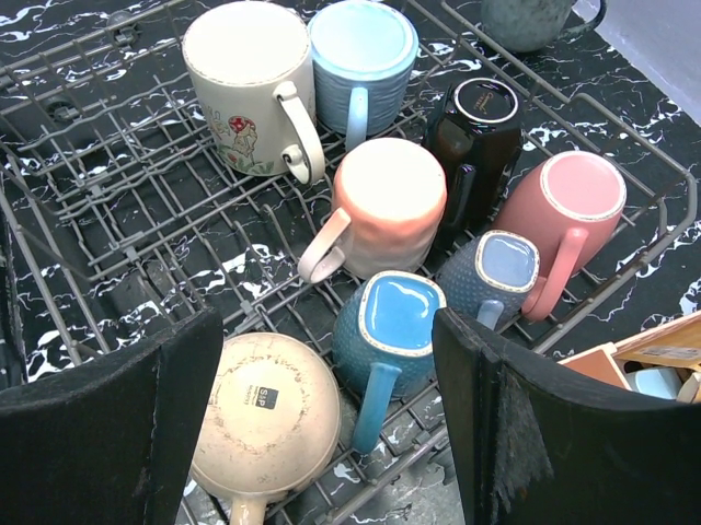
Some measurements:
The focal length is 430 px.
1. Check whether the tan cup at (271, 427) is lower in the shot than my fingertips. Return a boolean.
True
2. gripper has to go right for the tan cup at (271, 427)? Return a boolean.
False
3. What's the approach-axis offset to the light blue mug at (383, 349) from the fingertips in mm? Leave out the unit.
35
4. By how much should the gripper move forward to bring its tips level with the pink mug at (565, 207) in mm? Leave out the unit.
128
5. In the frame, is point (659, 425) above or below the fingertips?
Below
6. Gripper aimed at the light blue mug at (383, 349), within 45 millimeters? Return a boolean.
False
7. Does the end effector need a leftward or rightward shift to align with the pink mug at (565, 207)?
right
